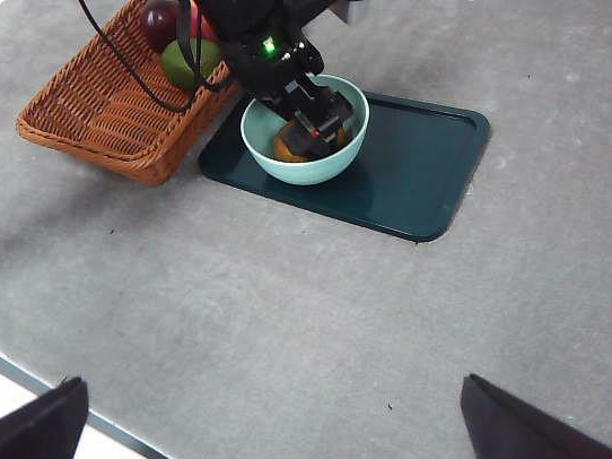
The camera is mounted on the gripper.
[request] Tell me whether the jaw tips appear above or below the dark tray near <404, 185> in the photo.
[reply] below
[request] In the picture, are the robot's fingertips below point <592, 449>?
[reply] no
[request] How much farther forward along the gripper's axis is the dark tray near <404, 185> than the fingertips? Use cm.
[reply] 37.2 cm
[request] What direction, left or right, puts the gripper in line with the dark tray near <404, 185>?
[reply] right
